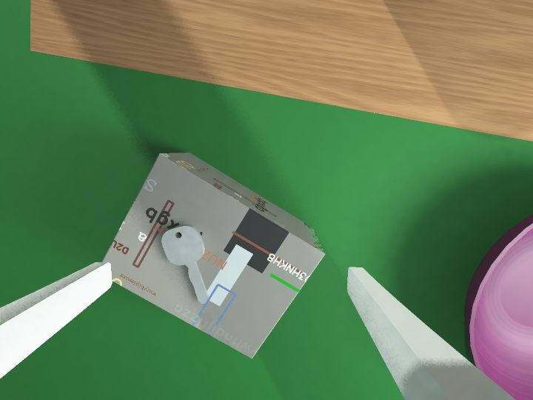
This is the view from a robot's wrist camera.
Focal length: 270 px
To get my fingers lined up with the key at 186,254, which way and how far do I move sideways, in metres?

0.03 metres to the left, more or less.

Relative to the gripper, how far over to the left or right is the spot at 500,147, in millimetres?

For the spot at 500,147: 201 millimetres to the right.

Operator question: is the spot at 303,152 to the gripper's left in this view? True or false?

False.

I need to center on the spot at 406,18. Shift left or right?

right

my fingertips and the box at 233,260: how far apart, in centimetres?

Close to 5 centimetres.

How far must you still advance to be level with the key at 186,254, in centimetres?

Roughly 5 centimetres ahead of the tips.

